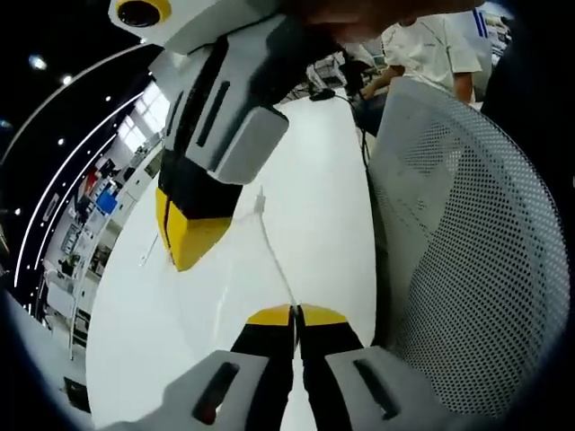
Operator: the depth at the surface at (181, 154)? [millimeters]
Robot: 77 mm
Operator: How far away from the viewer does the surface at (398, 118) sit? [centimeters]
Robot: 18.8 cm
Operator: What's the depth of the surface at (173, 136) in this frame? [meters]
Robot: 0.075 m
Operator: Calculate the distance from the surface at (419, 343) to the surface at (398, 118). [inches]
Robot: 9.9 in
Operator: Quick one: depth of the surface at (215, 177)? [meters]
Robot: 0.061 m
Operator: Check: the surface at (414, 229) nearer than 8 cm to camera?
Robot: nope
